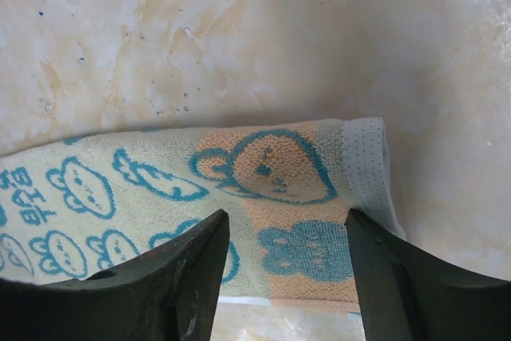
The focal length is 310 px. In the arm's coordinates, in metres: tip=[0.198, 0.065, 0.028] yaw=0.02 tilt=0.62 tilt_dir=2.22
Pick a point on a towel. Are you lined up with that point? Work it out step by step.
Towel: pixel (139, 185)
Spot straight below the gripper: (295, 208)
Gap right in the image ~ -0.102 m
Gap up in the image ~ -0.004 m
Image right, in the arm's axes = (cos(yaw), sin(yaw)) = (cos(0.02), sin(0.02)) = (1.000, 0.020)
Image up, in the arm's axes = (-sin(yaw), cos(yaw)) = (-0.020, 1.000)
Move = gap right * image right + gap up * image up = -0.102 * (1.000, 0.020) + (-0.004) * (-0.020, 1.000) = (-0.102, -0.006) m
Goal = tip + move = (0.198, 0.065) + (-0.102, -0.006) = (0.096, 0.059) m
Distance to move = sqrt((-0.102)**2 + (-0.006)**2) = 0.102 m
Lined up (within 0.02 m)? 0.102 >= 0.02, so no
